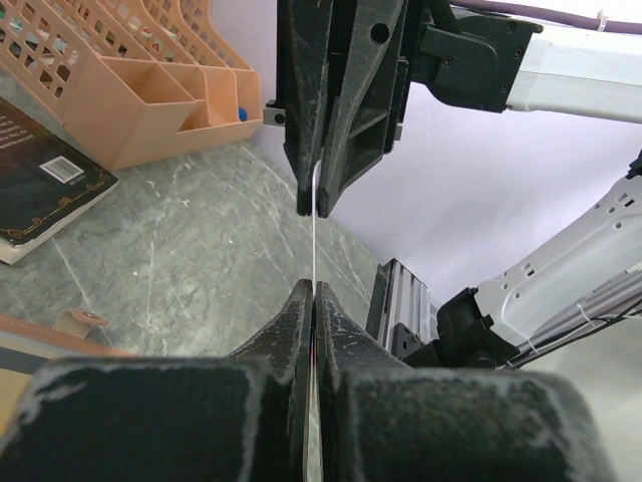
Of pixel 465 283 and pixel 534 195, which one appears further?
pixel 465 283

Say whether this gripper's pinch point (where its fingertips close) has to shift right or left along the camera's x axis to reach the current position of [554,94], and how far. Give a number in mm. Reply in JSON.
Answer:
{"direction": "right", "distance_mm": 162}

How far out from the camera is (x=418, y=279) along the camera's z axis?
30.43 inches

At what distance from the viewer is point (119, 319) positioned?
304mm

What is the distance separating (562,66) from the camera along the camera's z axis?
0.260 meters

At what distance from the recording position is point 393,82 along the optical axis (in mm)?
192

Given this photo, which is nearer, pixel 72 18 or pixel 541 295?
pixel 541 295

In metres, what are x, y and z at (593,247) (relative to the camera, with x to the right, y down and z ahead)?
(0.255, 0.004, 0.362)

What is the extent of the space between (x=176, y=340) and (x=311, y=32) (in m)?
0.262

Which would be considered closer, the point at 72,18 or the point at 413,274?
the point at 72,18

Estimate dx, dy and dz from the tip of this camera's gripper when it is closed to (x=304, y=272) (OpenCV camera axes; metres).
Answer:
(-0.022, 0.020, 0.376)

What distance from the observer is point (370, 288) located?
624 millimetres

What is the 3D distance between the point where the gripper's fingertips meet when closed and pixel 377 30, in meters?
0.112

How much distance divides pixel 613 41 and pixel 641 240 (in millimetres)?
178

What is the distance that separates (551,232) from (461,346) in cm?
36.8

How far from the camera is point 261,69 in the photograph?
26.23 inches

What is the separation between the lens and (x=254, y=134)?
701mm

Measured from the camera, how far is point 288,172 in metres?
0.700

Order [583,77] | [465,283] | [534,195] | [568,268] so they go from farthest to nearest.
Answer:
[465,283] > [534,195] > [568,268] > [583,77]

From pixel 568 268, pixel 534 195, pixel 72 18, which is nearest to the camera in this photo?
pixel 568 268

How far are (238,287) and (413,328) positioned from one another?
328 mm

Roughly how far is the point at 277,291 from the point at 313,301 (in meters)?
0.339

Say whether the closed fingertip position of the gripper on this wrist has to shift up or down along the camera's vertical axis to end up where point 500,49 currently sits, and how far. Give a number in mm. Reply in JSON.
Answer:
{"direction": "up", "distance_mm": 142}

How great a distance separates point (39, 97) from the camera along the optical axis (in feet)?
1.286

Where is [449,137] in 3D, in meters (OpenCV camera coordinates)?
(0.213, -0.174, 0.641)

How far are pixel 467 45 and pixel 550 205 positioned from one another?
51.1 cm

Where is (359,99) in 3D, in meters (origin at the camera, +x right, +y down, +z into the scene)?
(0.016, -0.059, 0.162)
